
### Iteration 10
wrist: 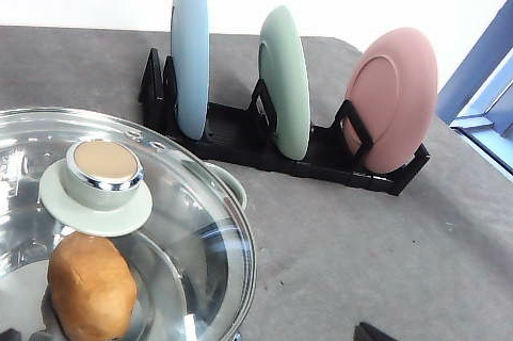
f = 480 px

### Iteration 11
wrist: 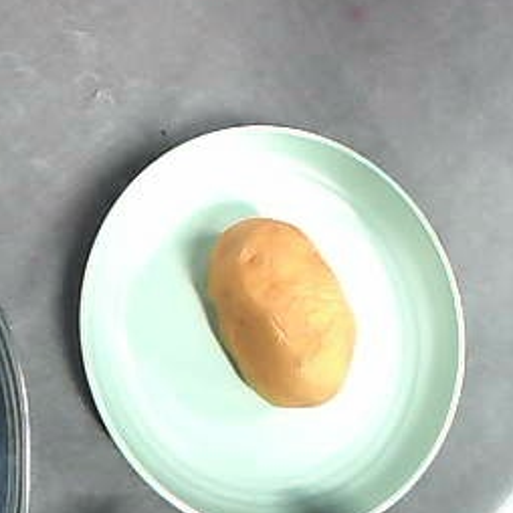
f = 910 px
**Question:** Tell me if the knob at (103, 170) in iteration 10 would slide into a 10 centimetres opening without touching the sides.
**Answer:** Yes

